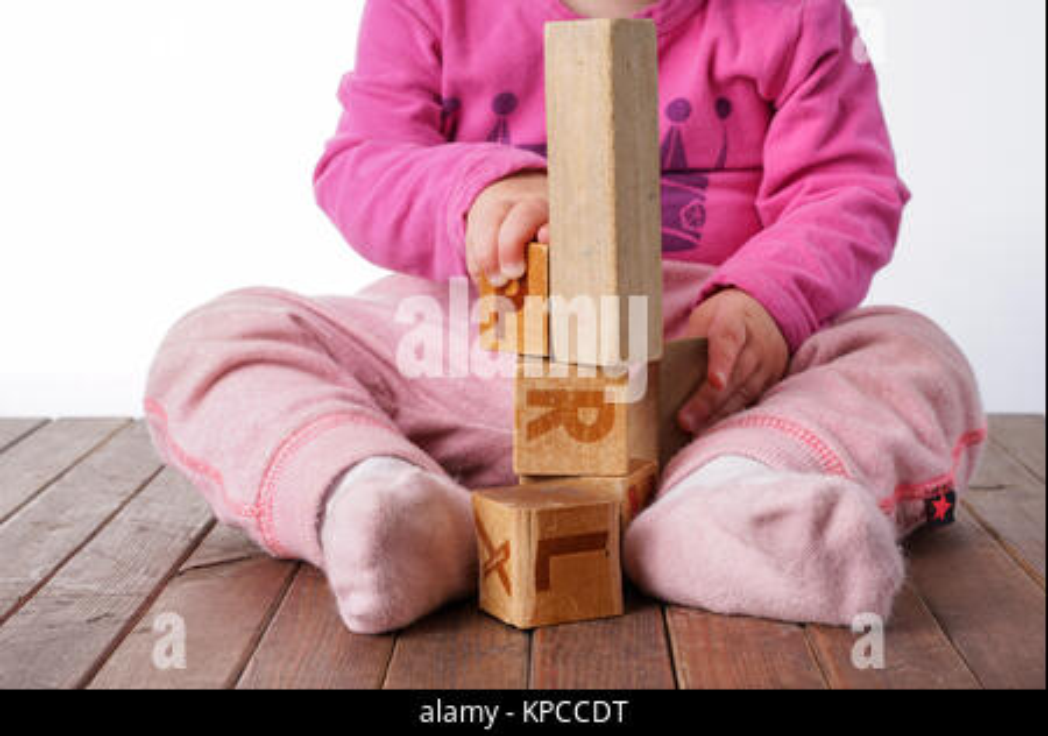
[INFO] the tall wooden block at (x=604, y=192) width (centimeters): 3.7
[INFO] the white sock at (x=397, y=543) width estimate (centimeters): 5.8
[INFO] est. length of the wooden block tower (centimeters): 21.0
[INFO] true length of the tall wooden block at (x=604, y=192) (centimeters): 11.8
